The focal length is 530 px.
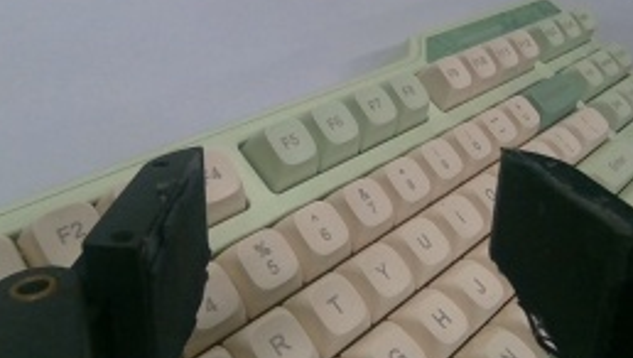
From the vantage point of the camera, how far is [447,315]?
0.477ft

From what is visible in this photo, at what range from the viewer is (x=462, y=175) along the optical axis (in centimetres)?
18.3

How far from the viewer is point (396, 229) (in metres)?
0.159

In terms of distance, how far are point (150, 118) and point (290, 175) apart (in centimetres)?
7.2

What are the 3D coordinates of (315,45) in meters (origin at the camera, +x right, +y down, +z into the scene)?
(-0.001, -0.065, 0.259)

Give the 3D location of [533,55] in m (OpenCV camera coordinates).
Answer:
(0.097, -0.055, 0.241)

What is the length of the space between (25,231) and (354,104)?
0.346ft

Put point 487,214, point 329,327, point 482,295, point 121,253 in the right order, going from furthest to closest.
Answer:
1. point 487,214
2. point 482,295
3. point 329,327
4. point 121,253

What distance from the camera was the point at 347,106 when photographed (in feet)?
0.579

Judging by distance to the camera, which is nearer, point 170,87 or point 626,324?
point 626,324

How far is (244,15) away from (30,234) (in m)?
0.172

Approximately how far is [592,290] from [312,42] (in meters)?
0.207

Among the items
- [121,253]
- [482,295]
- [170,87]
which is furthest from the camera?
[170,87]

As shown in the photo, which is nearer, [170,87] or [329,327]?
[329,327]

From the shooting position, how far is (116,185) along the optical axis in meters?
0.114

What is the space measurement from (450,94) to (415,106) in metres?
0.024

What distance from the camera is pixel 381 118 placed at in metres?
0.178

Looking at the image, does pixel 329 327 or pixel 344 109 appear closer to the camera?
pixel 329 327

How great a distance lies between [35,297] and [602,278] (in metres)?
0.074

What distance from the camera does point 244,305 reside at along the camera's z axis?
0.416 ft

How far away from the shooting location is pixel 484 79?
0.715 feet

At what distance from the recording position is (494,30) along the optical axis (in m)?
0.259

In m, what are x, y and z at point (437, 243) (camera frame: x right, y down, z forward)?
(0.036, 0.019, 0.160)
